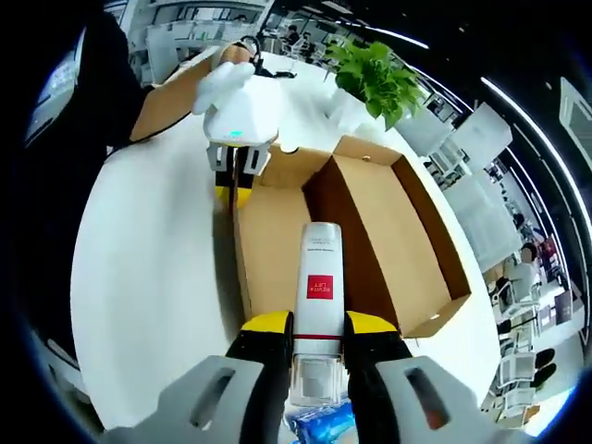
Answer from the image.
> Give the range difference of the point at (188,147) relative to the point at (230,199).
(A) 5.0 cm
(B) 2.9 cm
(A) 5.0 cm
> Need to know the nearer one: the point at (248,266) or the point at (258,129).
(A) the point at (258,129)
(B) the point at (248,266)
(A) the point at (258,129)
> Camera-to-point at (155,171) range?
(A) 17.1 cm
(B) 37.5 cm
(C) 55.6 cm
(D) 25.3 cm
(D) 25.3 cm
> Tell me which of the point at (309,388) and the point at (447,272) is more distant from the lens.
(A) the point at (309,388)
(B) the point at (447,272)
(B) the point at (447,272)
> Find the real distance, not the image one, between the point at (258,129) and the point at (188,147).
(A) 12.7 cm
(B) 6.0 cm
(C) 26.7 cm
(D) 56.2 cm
(C) 26.7 cm
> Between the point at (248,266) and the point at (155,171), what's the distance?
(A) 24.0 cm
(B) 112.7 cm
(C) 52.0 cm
(A) 24.0 cm
